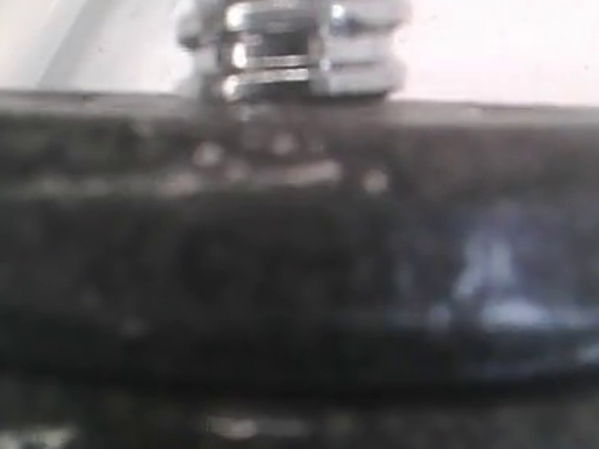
Q1. What depth does the camera see the spot at pixel (474,60) at?
(A) 19.7cm
(B) 31.6cm
A1. (A)

Q2. does the camera sit more than 30cm from the spot at pixel (154,27)
(A) Yes
(B) No
A2. (B)

Q3. Could you estimate how far the spot at pixel (448,11) is from the camera?
(A) 12.8cm
(B) 19.8cm
(C) 8.2cm
(D) 30.8cm
A3. (B)

Q4. In three-dimensional space, how far apart are the spot at pixel (454,32) and the spot at pixel (474,60)?
A4. 0.9cm.

Q5. How much distance separates the camera from the spot at pixel (102,17)?
(A) 120.9cm
(B) 34.3cm
(C) 64.4cm
(D) 18.3cm
A5. (D)

Q6. How far is the spot at pixel (154,27) to the spot at pixel (102,17)?
A6. 1.2cm.

Q7. Tell me how far into the scene the spot at pixel (47,79) sits, measured from the camera.
(A) 5.2cm
(B) 17.8cm
(C) 9.6cm
A7. (B)

Q8. How far away from the viewer does the spot at pixel (64,39) sit?
(A) 8.2cm
(B) 18.0cm
A8. (B)

